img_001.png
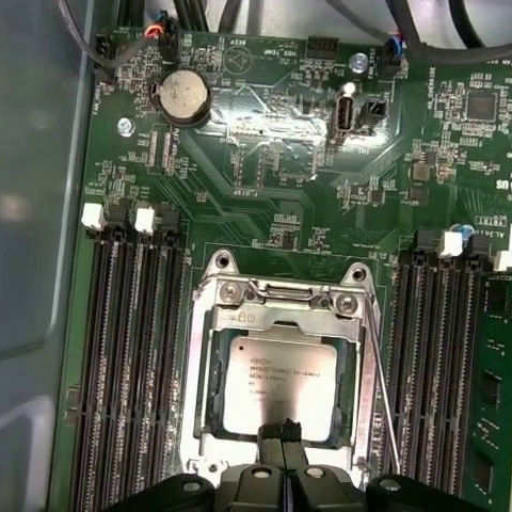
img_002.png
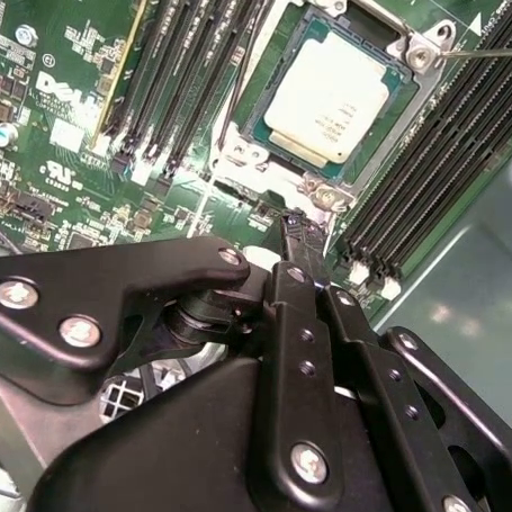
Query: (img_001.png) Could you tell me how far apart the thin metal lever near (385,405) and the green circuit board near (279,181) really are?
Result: ~3.9 inches.
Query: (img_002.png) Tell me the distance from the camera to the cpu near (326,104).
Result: ~7.3 inches.
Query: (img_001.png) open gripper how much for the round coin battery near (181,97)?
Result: ~0.8 inches.
